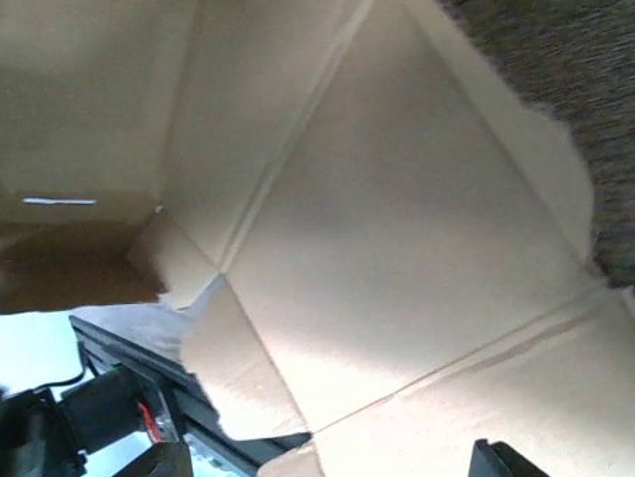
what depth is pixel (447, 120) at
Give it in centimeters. About 13.6 cm from the camera.
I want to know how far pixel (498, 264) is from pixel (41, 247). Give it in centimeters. They're about 25.2 cm apart.
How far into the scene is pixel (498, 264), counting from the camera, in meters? Estimated at 0.137 m.
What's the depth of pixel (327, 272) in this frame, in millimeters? Roughly 200 mm.
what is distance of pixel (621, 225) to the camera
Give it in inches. Around 4.3 in.
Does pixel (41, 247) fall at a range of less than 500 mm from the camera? yes
